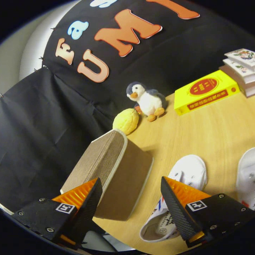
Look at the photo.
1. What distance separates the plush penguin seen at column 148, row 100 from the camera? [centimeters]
Looks like 52.0 cm.
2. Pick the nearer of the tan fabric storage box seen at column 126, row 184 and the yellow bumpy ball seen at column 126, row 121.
The tan fabric storage box is nearer the lens.
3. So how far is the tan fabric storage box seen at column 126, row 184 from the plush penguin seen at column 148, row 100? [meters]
It's about 0.414 m.
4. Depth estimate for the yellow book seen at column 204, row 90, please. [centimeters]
Its depth is about 33.4 cm.
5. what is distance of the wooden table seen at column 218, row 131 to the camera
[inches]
Somewhere near 9.1 in.
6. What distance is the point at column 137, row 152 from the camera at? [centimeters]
I'd estimate 31.3 cm.
